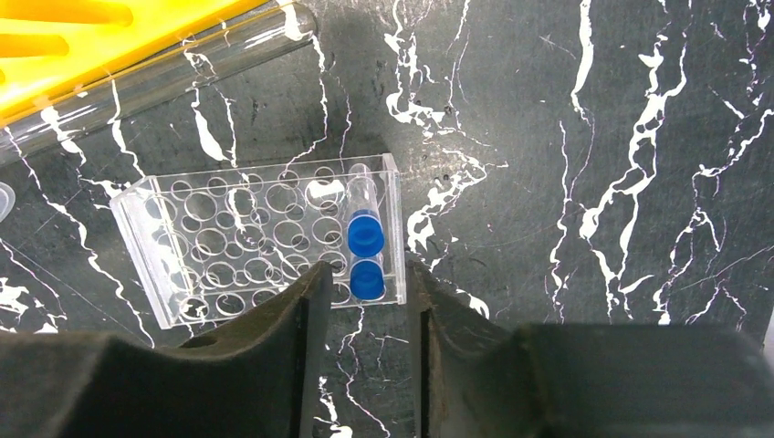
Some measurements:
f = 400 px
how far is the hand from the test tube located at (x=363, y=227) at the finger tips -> My estimate: 0.8 inches.
